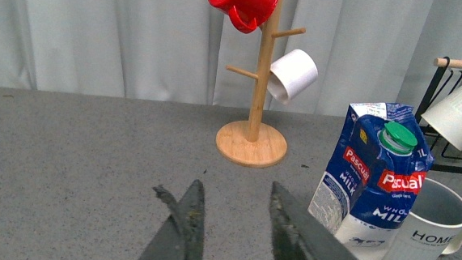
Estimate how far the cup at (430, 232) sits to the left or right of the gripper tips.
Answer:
0.23 m right or so.
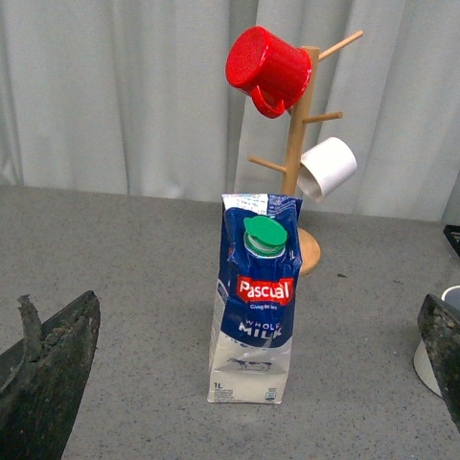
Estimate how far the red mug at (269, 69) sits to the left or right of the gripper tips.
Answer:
0.04 m right or so.
